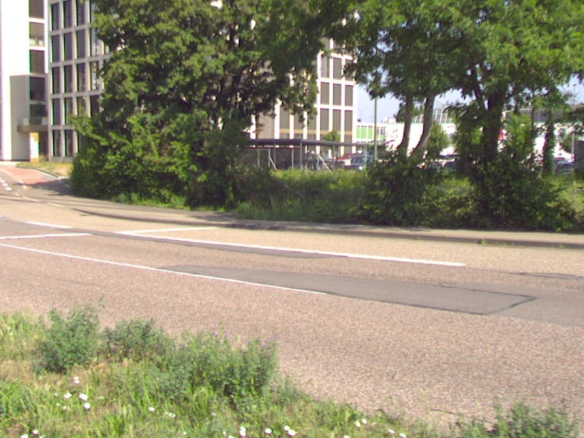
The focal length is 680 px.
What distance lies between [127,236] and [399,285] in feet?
33.6

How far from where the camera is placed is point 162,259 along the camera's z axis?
38.8ft

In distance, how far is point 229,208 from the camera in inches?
1114

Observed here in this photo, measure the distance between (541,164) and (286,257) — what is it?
8602 millimetres

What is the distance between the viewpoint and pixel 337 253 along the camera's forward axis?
13.2 meters

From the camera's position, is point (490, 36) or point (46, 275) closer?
point (46, 275)

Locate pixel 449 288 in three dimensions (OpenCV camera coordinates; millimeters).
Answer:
(1956, 838, 8639)

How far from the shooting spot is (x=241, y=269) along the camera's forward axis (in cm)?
1073

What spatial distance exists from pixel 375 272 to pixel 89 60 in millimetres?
67372

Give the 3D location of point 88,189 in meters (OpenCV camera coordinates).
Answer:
(-10.10, -1.45, 33.25)

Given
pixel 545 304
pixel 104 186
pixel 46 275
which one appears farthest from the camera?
pixel 104 186

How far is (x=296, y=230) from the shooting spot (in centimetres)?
1809

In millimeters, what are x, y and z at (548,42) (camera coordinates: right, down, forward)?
(5645, -3798, 15089)

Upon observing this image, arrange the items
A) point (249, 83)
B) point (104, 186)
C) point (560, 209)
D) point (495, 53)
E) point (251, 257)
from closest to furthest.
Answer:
point (251, 257) → point (495, 53) → point (560, 209) → point (104, 186) → point (249, 83)

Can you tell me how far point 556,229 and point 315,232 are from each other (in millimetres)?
5826

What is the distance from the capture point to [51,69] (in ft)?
252

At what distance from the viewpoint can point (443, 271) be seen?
1039 centimetres

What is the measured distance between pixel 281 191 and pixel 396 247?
46.6 feet

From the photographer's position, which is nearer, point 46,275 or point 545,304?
point 545,304

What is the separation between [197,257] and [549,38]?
918 cm

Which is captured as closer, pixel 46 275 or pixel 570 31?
pixel 46 275

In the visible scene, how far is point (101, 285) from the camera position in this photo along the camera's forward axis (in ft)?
29.5

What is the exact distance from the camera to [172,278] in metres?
9.62
